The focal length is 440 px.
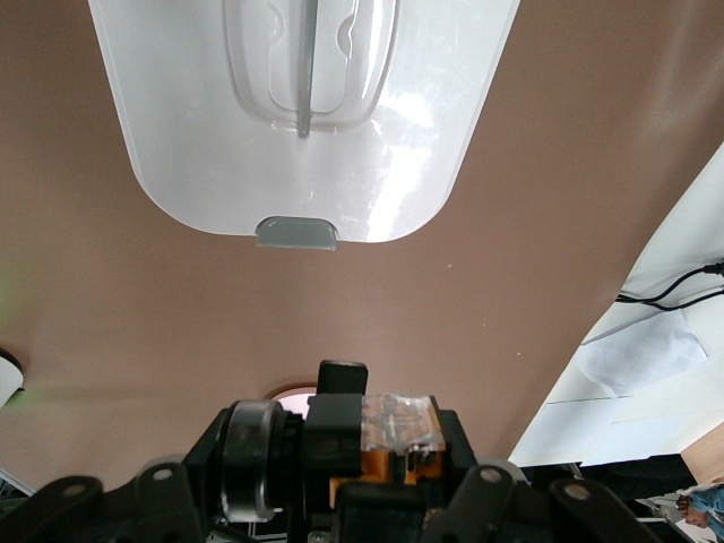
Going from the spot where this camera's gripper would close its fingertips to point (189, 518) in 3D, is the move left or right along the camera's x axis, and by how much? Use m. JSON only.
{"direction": "left", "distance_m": 0.025}

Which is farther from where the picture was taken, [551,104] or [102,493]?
[551,104]

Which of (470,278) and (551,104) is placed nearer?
(551,104)

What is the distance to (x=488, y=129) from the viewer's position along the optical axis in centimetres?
47.6

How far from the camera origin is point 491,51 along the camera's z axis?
269 millimetres

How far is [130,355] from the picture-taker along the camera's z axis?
0.701m

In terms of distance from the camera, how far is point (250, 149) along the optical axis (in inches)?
11.86

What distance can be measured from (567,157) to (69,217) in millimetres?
584

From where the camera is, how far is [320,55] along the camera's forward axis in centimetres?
26.3

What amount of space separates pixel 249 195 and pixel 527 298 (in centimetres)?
51.0

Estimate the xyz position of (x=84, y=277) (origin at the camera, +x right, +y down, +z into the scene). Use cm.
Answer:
(-37.1, 0.2, 57.4)

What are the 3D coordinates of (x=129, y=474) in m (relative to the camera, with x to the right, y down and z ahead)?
(-0.560, 0.470, 1.030)

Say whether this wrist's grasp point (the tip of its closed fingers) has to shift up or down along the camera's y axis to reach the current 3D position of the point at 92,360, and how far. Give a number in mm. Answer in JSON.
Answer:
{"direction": "down", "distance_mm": 73}

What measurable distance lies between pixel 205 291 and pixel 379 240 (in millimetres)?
343

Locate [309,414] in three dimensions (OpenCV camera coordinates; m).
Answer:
(-0.017, 0.042, 0.132)

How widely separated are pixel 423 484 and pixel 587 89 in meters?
0.470

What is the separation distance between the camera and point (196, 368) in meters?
0.745

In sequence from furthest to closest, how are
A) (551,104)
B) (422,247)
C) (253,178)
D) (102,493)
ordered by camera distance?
(422,247) > (551,104) > (253,178) > (102,493)

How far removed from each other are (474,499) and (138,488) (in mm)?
81

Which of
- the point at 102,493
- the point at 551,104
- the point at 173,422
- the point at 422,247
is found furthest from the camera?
the point at 173,422

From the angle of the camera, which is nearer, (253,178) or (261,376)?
(253,178)

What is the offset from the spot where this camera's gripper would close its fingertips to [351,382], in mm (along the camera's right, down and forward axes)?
(3, -5, 71)

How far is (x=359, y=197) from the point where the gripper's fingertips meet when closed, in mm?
213

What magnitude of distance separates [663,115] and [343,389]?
48.5cm

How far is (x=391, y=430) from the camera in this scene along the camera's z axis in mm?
125

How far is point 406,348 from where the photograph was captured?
0.763 m

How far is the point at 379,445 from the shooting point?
0.119 m
